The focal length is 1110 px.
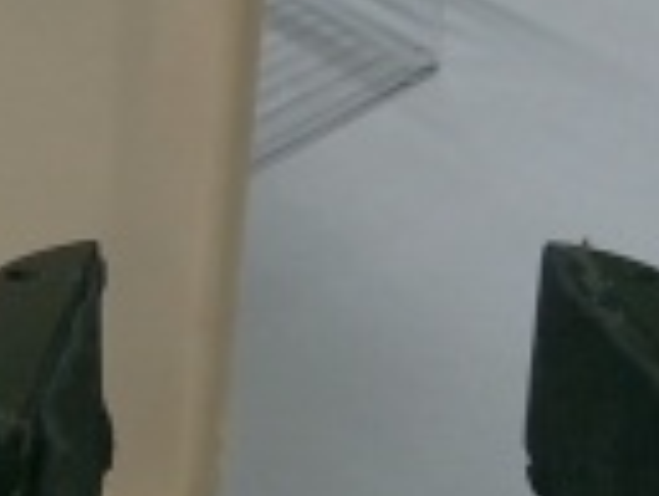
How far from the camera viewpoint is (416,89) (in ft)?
1.14

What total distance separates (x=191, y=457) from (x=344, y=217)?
15.8 cm

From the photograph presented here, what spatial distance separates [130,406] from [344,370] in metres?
0.11

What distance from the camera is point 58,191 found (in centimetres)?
15.0

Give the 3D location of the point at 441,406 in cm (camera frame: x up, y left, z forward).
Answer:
(-3.6, -2.5, 25.5)

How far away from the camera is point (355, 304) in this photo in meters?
0.28

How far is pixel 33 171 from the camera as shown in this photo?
0.493 ft

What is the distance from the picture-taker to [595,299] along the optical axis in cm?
8.7

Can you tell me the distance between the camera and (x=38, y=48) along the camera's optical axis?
0.476 ft

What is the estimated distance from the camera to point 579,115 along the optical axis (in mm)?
335

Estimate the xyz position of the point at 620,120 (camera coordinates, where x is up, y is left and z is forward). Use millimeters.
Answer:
(37, -84, 332)

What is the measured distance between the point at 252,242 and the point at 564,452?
8.43 inches

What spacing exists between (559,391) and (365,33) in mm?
294

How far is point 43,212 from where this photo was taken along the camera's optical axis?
15.2 cm

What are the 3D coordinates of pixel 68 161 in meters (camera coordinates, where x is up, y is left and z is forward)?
(0.012, 0.036, 0.149)

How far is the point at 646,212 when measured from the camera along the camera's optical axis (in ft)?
0.99
